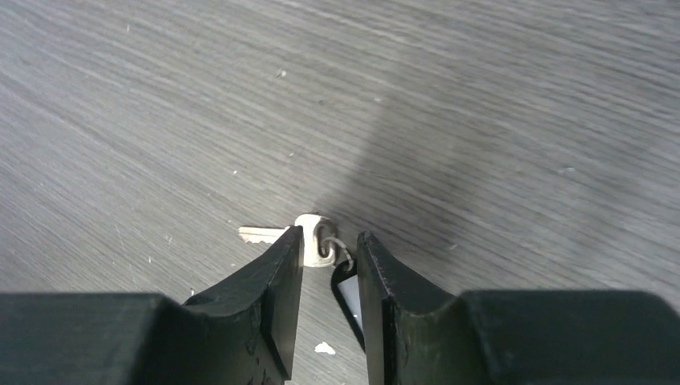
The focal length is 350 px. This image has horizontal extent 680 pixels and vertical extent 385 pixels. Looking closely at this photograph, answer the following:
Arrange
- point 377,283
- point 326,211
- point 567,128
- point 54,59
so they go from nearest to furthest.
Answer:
point 377,283, point 567,128, point 326,211, point 54,59

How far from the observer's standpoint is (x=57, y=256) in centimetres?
23.8

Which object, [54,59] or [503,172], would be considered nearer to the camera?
[503,172]

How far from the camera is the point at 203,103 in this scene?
17.0cm

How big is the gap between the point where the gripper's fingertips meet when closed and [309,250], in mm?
16

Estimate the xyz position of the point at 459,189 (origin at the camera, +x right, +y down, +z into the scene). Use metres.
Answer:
(0.047, -0.003, 0.133)

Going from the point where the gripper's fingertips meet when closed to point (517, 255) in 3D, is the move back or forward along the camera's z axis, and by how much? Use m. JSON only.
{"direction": "back", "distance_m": 0.020}

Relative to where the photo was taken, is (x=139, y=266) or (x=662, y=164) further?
(x=139, y=266)

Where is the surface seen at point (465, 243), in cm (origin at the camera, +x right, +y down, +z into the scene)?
(5.1, 1.8, 13.6)

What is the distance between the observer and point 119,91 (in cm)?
19.0

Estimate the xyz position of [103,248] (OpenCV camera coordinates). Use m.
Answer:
(-0.148, 0.033, 0.218)

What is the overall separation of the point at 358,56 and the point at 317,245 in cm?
8.3

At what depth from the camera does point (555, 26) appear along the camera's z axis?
4.45 inches

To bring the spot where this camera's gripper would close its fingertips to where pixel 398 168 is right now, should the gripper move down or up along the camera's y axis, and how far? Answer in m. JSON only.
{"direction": "up", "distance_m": 0.030}

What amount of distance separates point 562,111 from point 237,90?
0.132 metres

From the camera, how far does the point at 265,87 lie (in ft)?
0.513

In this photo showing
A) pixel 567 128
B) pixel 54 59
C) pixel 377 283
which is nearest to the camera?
pixel 377 283

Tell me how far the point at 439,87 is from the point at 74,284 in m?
0.264

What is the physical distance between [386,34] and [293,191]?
0.077 meters

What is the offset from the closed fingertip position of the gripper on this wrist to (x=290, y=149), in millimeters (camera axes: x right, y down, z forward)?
(-17, -39, 8)

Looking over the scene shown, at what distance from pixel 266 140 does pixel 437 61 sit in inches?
3.18

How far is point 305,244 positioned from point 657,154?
132 millimetres

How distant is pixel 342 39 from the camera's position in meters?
0.140

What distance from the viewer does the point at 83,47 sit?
0.636ft

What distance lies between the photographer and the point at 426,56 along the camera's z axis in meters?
0.129

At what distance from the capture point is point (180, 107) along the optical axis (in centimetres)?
17.6
